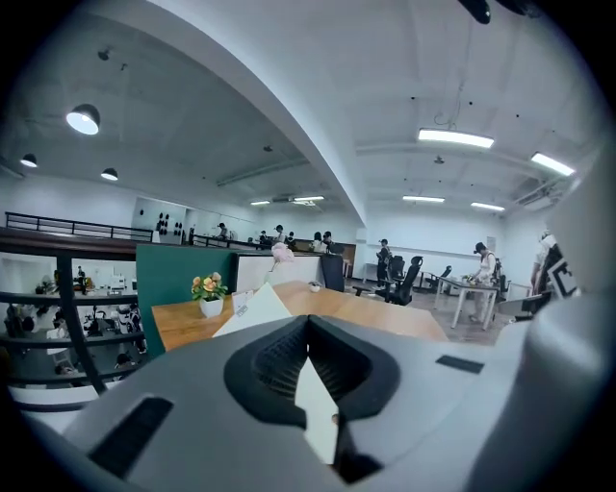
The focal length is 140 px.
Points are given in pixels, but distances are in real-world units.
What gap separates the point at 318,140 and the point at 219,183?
5.51 meters

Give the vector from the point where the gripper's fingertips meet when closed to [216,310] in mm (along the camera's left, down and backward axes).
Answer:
(324, 180, -322)

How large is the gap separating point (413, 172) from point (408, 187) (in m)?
0.74

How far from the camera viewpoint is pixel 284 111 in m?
0.92

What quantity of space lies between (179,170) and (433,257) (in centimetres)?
937.6

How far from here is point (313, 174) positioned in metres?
4.14

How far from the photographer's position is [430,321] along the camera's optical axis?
561mm

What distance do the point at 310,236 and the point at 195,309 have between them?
5.23 meters

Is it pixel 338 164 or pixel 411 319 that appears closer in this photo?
pixel 411 319

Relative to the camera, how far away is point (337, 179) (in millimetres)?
2016

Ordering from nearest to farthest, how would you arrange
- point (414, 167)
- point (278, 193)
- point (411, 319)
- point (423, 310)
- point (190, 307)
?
point (190, 307), point (411, 319), point (423, 310), point (414, 167), point (278, 193)

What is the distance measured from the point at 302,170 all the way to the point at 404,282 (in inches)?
149.88

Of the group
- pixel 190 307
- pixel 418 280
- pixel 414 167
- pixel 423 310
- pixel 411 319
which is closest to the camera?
pixel 190 307

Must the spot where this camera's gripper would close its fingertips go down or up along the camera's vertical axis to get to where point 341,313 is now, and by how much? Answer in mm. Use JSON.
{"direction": "down", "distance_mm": 277}

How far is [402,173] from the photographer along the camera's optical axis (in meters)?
3.29

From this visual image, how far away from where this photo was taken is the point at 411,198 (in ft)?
11.56

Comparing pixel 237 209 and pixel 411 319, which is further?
pixel 237 209

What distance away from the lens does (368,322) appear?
22.28 inches

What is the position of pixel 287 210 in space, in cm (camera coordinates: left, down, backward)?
(81.1, -140.3, -593.7)

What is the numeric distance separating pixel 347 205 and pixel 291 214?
3210mm

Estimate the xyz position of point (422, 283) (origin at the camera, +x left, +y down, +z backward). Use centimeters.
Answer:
(-388.0, 133.9, -403.9)

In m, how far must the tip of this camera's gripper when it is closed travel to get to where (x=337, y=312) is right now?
0.62

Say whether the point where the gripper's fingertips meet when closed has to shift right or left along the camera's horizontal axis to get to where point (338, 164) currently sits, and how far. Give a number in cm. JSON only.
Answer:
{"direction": "right", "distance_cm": 46.9}

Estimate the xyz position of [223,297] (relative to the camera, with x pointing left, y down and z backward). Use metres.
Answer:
(0.295, 0.190, -0.459)

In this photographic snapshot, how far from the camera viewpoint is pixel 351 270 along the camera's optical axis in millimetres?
5139

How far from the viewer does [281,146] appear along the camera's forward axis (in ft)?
10.15
